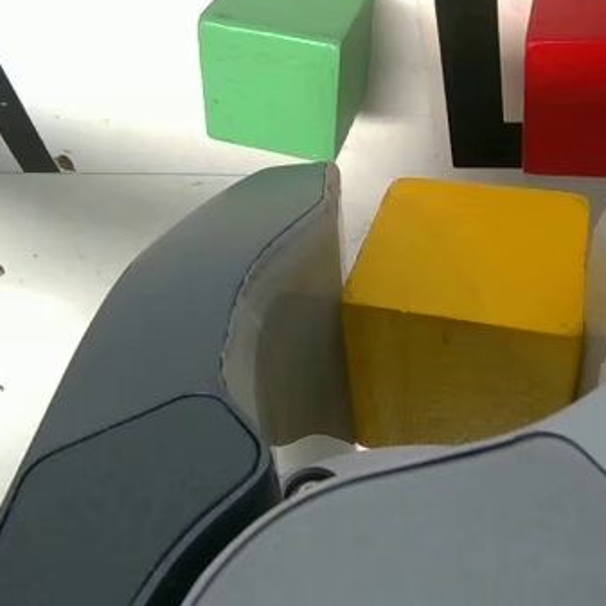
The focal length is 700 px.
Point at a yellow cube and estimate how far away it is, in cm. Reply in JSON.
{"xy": [463, 297], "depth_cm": 10.8}
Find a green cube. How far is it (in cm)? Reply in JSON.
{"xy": [283, 36], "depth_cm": 18.3}
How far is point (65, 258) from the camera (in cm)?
34.3
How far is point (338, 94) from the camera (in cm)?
19.1
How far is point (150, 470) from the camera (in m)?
0.069
